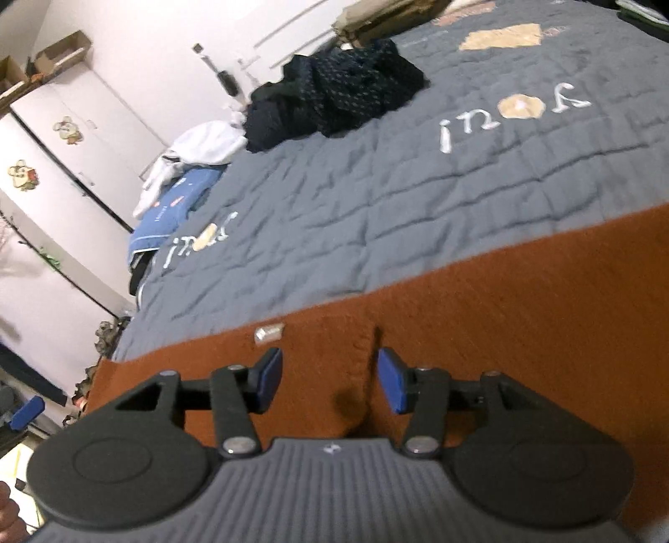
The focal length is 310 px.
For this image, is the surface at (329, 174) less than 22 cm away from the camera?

no

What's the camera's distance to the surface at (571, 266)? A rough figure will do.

14 cm

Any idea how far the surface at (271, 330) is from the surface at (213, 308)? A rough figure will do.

15 cm

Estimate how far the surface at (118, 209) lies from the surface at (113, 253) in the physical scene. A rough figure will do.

29 cm

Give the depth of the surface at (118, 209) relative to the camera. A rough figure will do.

160 cm

